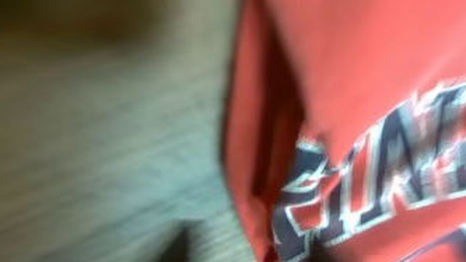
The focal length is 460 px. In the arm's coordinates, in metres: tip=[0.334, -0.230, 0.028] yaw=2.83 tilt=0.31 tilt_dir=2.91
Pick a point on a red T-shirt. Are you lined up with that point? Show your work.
Red T-shirt: pixel (461, 123)
Going straight down, the gripper lands at: (206, 145)
Offset right in the picture ≈ 0.077 m
Offset up in the picture ≈ 0.001 m
Picture right, in the arm's axes = (cos(yaw), sin(yaw)) = (cos(2.83), sin(2.83)) = (-0.952, 0.307)
Picture up, in the arm's axes = (-sin(yaw), cos(yaw)) = (-0.307, -0.952)
Move = offset right × picture right + offset up × picture up = 0.077 × (-0.952, 0.307) + 0.001 × (-0.307, -0.952) = (-0.074, 0.023) m
Target = tip + move = (0.334, -0.230) + (-0.074, 0.023) = (0.260, -0.207) m
Distance to move = √((-0.074)² + 0.023²) = 0.077 m
Lined up (within 0.02 m)? 0.077 ≥ 0.02, so no
